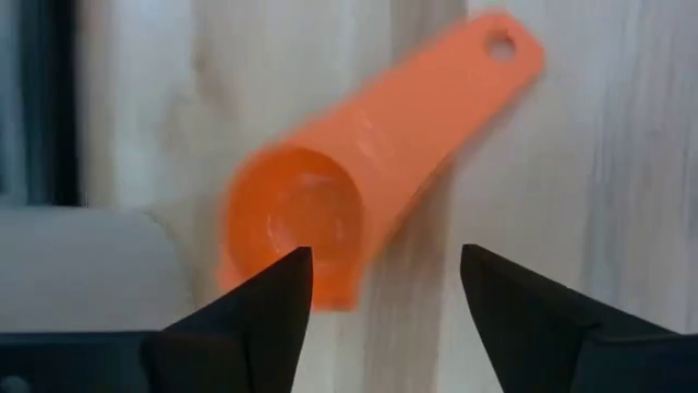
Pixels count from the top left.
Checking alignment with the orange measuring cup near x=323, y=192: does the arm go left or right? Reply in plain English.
Left!
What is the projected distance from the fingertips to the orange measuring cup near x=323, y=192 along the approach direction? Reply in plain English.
Close to 3.5 centimeters.
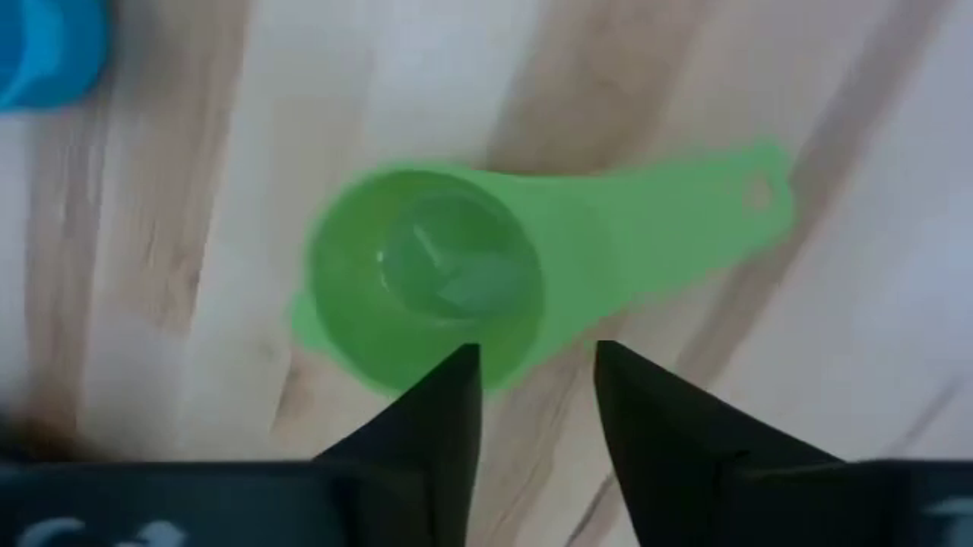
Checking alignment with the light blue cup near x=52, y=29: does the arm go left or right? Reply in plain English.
Left!
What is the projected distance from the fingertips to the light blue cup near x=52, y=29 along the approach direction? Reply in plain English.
Close to 5.5 centimeters.
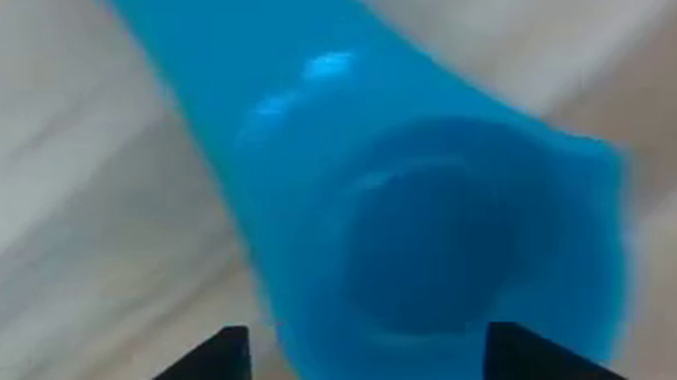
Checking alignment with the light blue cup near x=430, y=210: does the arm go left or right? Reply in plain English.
Right!
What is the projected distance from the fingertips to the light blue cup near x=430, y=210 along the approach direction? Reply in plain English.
Close to 3.3 centimeters.
